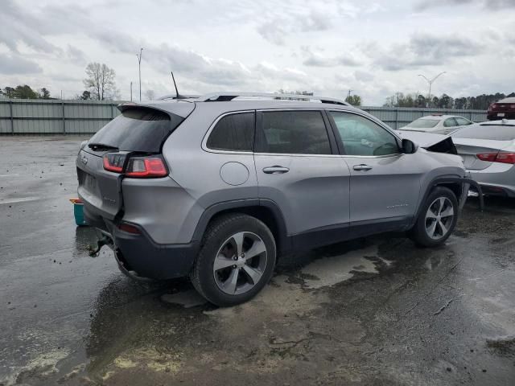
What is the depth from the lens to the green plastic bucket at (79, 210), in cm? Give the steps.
Opposite edges: (75, 198), (82, 226)
True size parallel to the image plane ~ 39.2 cm
Size in the image = sqrt((82 - 75)**2 + (226 - 198)**2) = 29 px
Focal length ~ 440 px
Distance from the camera = focal length * true size / size in the image = 440 * 39.2 / 29 = 594.8 cm
